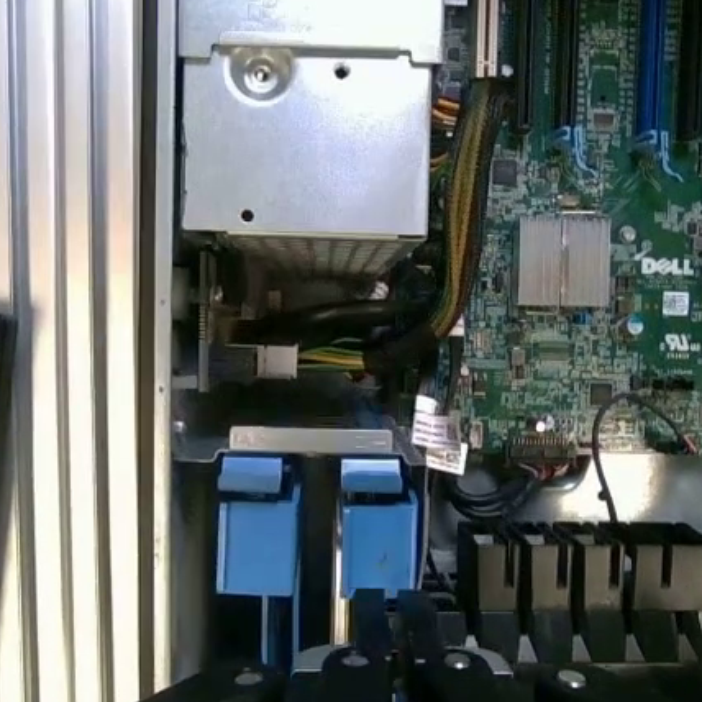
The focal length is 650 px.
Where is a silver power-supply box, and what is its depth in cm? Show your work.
Pixel: (312, 56)
Edge pixels: (182, 117), (428, 117)
Span in the image = 428 − 182 = 246 px
Physical span ≈ 6.1 cm
Depth = focal length × physical span ÷ span in the image = 650 × 6.1 ÷ 246 = 16.1 cm
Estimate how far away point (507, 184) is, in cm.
30.6
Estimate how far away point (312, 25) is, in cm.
15.8
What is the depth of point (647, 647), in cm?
24.0
